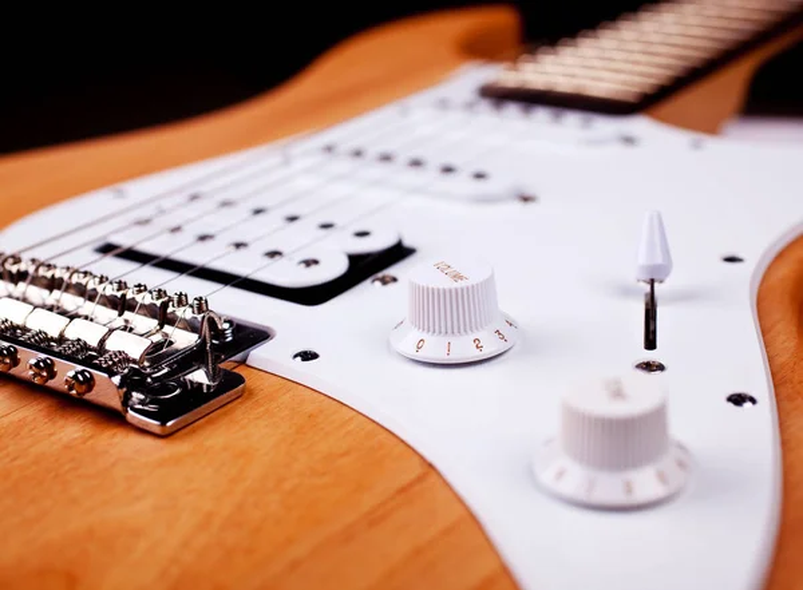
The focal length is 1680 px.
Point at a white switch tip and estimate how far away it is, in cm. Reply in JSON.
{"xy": [653, 250], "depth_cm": 34.4}
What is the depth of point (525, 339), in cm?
35.6
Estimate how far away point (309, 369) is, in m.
0.35
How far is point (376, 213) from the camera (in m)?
0.44
